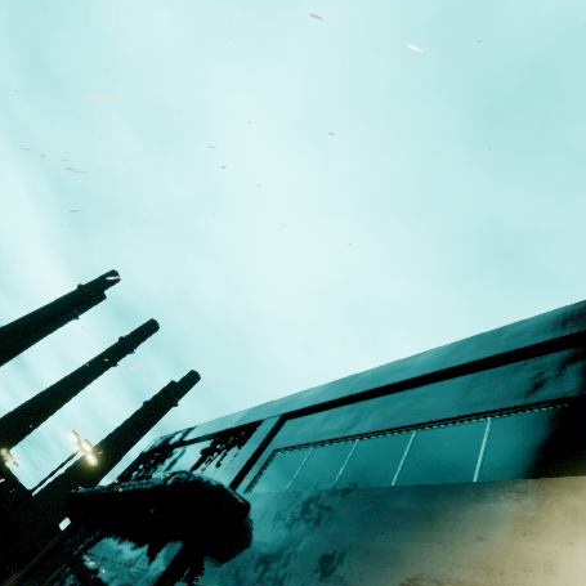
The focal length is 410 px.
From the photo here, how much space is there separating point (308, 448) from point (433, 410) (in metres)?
3.54

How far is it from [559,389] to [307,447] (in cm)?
580

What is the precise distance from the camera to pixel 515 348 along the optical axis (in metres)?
7.74

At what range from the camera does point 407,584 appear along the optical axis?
5.24 meters

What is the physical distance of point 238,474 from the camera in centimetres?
1080

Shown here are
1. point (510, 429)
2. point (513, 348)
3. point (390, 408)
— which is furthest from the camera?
point (390, 408)

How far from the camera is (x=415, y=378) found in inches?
362

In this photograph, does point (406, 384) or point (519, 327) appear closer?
point (519, 327)

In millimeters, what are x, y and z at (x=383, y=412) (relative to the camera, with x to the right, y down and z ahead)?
(1965, 2683, 9265)

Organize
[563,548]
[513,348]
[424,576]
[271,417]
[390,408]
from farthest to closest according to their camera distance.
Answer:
[271,417] > [390,408] > [513,348] > [424,576] > [563,548]

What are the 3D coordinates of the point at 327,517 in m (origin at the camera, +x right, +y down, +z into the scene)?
(0.59, 3.99, 7.33)

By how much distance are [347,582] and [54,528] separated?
5675 centimetres

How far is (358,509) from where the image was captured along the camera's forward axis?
701 cm

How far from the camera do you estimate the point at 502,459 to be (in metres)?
6.23

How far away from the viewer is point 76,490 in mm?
16854

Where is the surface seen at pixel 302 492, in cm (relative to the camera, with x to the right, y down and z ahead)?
(16, 416, 852)

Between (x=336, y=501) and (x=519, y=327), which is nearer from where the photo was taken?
(x=336, y=501)

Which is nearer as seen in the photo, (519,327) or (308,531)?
(308,531)

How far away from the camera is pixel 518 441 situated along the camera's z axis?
20.8 feet

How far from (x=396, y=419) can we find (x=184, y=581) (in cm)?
553

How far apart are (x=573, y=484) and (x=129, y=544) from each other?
1190 centimetres

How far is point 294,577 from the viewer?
21.5ft

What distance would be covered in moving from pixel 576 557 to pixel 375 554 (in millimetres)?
2562
